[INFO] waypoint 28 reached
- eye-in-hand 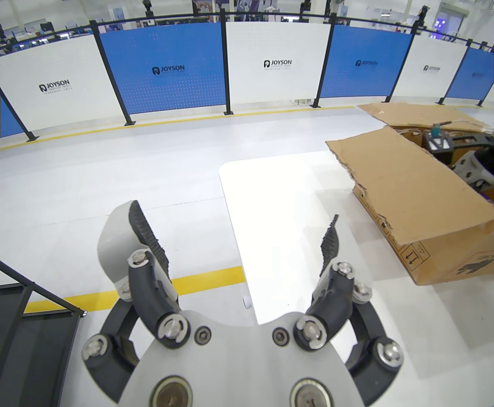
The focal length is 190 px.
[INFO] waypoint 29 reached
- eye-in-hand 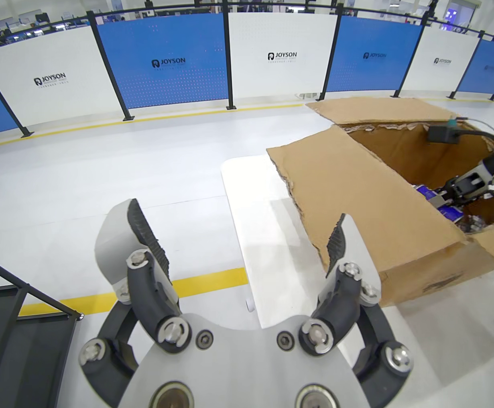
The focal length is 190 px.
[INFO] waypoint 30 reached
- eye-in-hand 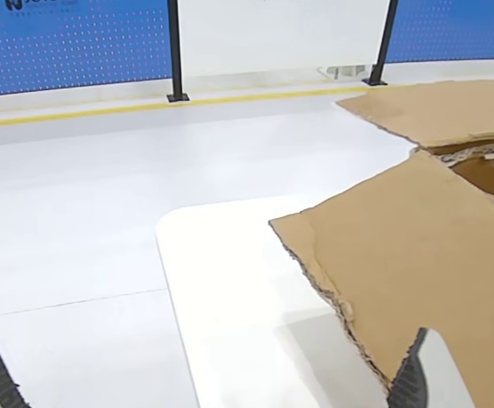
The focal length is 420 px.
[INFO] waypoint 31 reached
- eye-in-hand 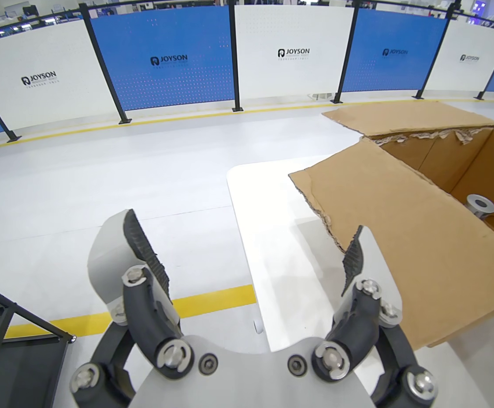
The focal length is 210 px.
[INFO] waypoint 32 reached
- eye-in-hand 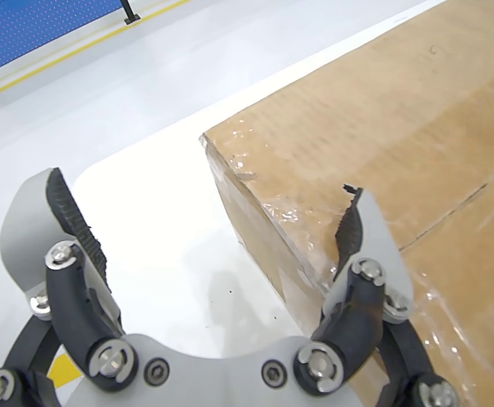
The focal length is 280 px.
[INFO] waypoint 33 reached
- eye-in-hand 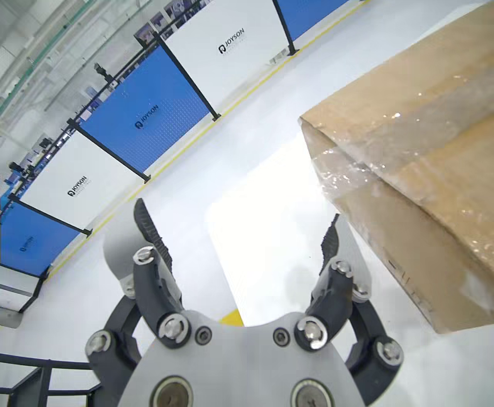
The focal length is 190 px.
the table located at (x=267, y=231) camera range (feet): 1
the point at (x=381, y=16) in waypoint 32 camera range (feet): 6
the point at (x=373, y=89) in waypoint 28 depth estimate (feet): 10
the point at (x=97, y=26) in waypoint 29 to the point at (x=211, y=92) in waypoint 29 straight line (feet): 5
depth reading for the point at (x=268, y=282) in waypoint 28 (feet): 1
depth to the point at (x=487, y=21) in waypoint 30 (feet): 11
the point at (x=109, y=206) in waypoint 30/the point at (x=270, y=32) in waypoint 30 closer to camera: point at (x=109, y=206) in waypoint 30
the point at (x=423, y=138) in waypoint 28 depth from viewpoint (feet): 1
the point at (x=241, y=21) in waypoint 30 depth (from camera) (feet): 10
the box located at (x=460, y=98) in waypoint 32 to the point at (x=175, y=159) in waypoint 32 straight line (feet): 1
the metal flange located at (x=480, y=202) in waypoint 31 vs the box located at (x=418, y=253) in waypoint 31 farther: metal flange
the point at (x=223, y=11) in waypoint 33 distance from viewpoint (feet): 7
